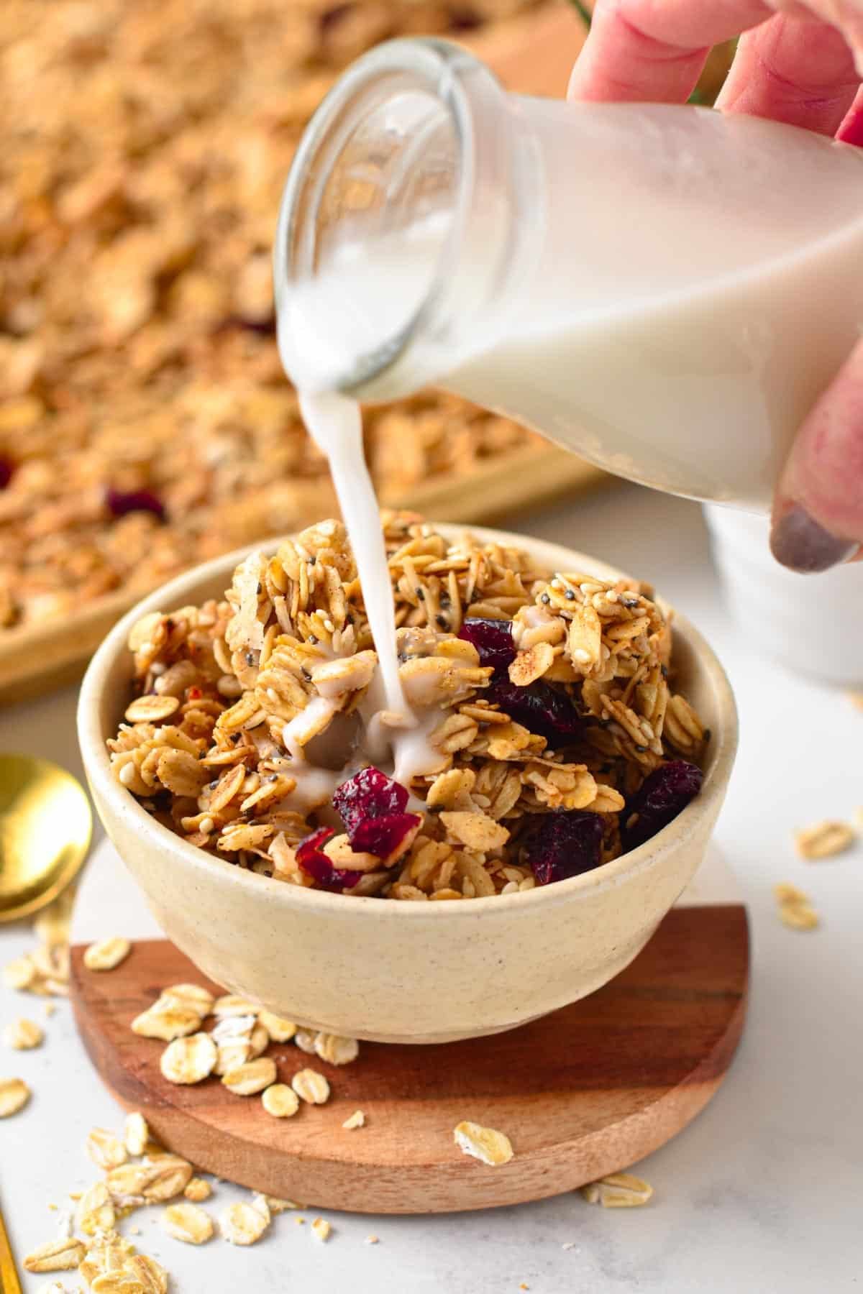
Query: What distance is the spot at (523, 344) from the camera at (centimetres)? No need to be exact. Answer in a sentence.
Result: The depth of the spot at (523, 344) is 36 cm.
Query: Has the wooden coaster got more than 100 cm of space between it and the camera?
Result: nope
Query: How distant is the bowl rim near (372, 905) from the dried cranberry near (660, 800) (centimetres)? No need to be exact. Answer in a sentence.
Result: A string stretched from the dried cranberry near (660, 800) to the bowl rim near (372, 905) would measure 6 cm.
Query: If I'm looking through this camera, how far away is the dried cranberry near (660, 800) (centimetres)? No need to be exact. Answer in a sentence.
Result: Seen from the camera, the dried cranberry near (660, 800) lies at a depth of 41 cm.
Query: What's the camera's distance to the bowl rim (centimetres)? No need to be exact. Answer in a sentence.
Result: The z-distance from the camera to the bowl rim is 38 cm.
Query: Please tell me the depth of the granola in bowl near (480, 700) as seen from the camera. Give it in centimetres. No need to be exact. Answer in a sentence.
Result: Along the camera's viewing axis, the granola in bowl near (480, 700) is 41 cm out.
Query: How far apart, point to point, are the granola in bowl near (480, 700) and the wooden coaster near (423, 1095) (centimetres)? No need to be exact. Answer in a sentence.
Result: The actual distance between the granola in bowl near (480, 700) and the wooden coaster near (423, 1095) is close to 8 cm.
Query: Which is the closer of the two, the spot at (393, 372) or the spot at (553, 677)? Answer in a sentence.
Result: Between the spot at (553, 677) and the spot at (393, 372), the nearer to the camera turns out to be the spot at (393, 372).
